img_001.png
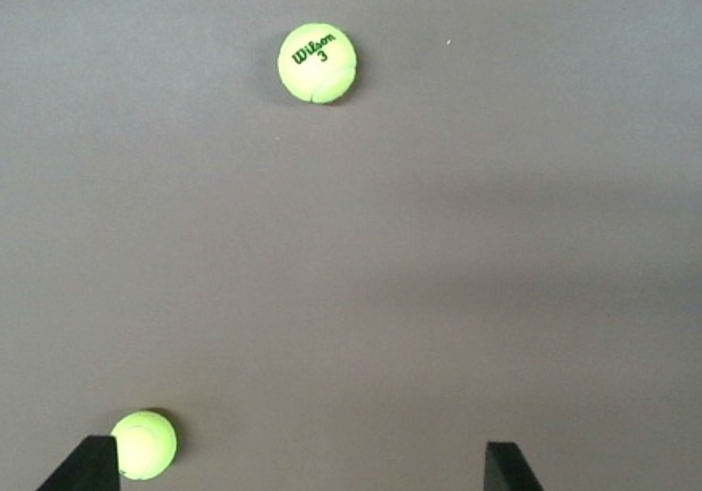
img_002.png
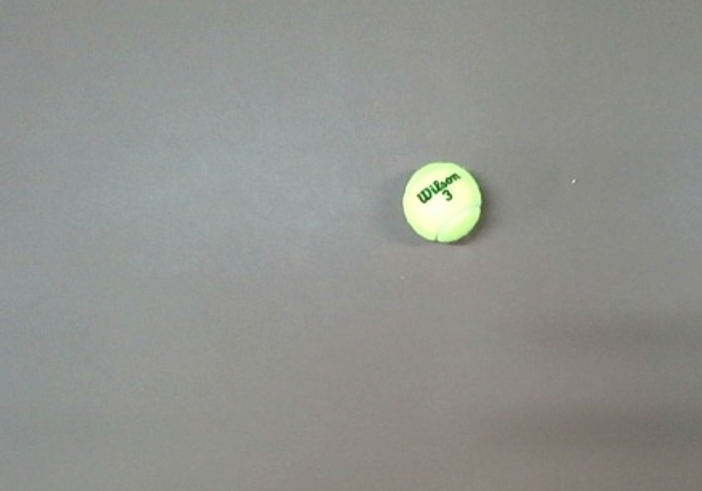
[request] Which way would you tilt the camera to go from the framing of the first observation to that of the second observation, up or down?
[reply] Up.
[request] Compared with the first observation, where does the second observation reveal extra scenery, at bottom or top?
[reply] Top.
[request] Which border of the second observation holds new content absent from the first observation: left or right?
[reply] Left.
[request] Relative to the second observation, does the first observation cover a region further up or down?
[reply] Down.
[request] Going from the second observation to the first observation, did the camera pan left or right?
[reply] Right.
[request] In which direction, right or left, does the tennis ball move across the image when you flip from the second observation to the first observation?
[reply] Left.
